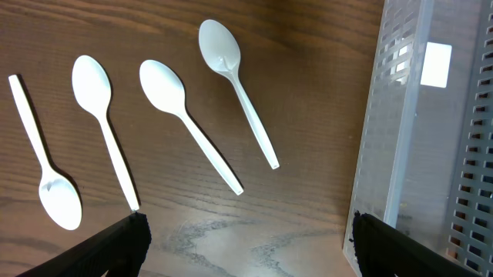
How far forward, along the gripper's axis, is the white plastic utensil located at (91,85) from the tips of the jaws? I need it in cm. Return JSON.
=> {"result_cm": 18.2}
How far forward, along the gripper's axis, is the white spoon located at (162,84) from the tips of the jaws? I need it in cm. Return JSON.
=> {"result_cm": 18.4}
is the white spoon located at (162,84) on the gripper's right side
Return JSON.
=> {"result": false}
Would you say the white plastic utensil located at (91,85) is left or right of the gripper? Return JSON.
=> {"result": "left"}
